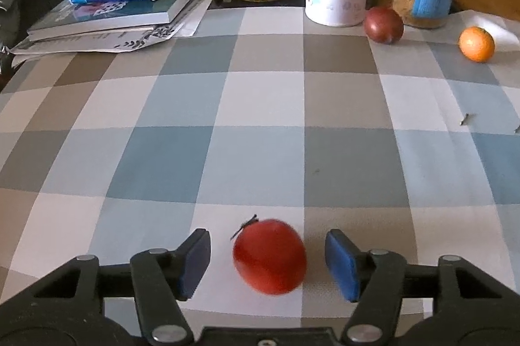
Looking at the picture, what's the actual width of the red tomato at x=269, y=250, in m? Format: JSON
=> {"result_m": 0.033}
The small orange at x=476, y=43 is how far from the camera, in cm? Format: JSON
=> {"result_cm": 26.5}
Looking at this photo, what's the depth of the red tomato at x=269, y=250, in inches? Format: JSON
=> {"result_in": 5.5}
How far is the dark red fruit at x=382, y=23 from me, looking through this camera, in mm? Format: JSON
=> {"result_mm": 278}
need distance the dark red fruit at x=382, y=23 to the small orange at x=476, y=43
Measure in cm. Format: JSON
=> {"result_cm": 10.0}
